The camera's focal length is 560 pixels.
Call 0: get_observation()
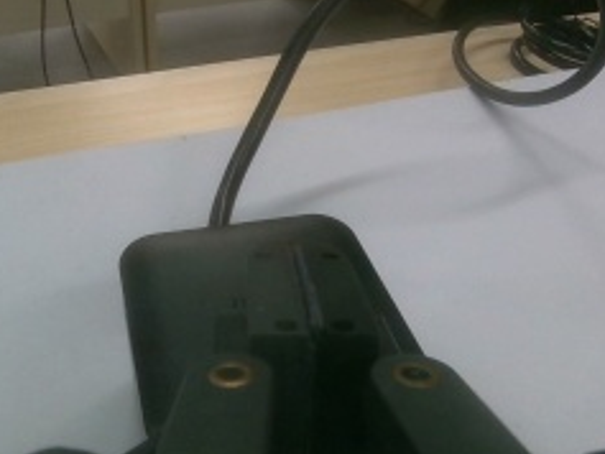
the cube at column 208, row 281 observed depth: 11 cm
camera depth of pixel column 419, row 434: 6 cm
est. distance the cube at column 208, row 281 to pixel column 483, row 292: 14 cm
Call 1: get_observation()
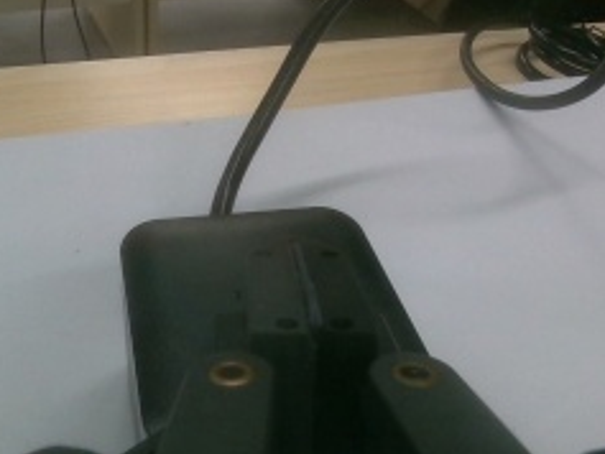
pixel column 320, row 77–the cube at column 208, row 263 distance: 25 cm
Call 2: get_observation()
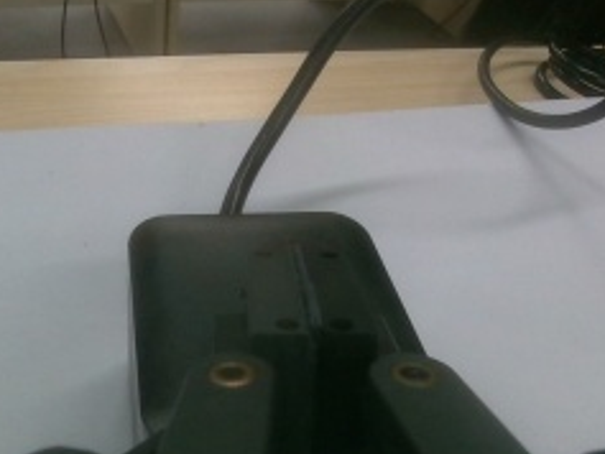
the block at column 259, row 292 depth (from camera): 9 cm
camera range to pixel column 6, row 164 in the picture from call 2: 22 cm
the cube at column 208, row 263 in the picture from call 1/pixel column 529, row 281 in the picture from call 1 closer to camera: the cube at column 208, row 263 in the picture from call 1
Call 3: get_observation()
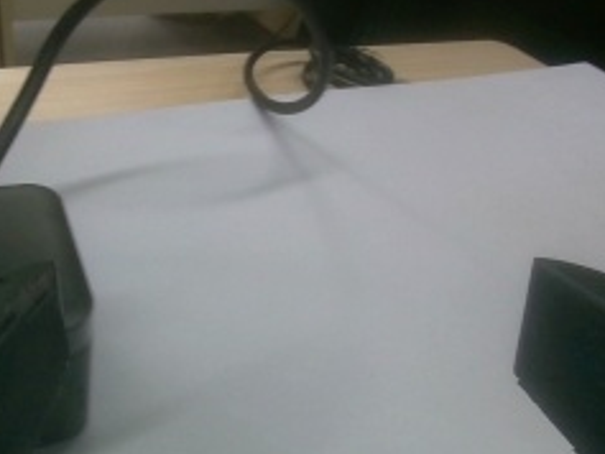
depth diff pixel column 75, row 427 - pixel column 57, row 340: 8 cm
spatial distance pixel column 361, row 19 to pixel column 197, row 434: 146 cm
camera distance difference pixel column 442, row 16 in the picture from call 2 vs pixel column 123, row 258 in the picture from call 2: 178 cm
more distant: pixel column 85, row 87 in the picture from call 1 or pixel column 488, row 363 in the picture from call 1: pixel column 85, row 87 in the picture from call 1
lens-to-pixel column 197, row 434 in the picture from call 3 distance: 18 cm
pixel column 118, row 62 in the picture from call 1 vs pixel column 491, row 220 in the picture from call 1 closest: pixel column 491, row 220 in the picture from call 1
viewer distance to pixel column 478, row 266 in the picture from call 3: 30 cm
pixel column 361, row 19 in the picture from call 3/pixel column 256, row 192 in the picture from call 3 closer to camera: pixel column 256, row 192 in the picture from call 3
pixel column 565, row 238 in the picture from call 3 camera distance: 34 cm
